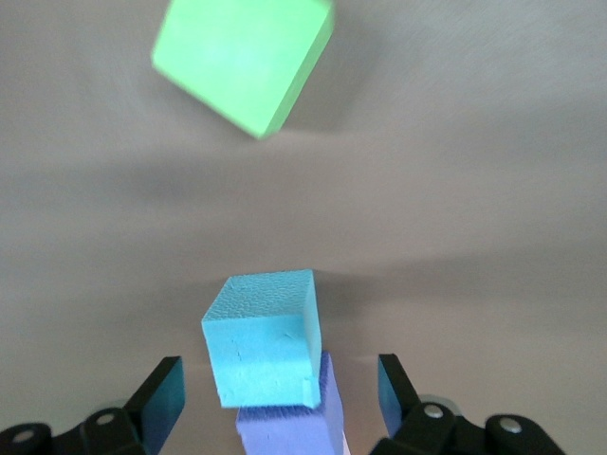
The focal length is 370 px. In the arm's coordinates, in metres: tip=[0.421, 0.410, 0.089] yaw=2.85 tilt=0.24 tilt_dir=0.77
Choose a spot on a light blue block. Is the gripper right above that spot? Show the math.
Light blue block: pixel (263, 350)
Going straight down, the gripper lands at: (293, 317)
Offset right in the image ≈ -0.017 m
Offset up in the image ≈ -0.021 m
Image right, in the arm's axes = (cos(yaw), sin(yaw)) = (cos(2.85), sin(2.85)) = (-0.958, 0.287)
Image up, in the arm's axes = (-sin(yaw), cos(yaw)) = (-0.287, -0.958)
Move = offset right * image right + offset up * image up = -0.017 * (-0.958, 0.287) + (-0.021) * (-0.287, -0.958) = (0.022, 0.015) m
New position = tip + move = (0.421, 0.410) + (0.022, 0.015) = (0.443, 0.425) m
Length of the move = sqrt(0.022^2 + 0.015^2) = 0.027 m
Lined up (within 0.02 m)? 0.027 >= 0.02, so no
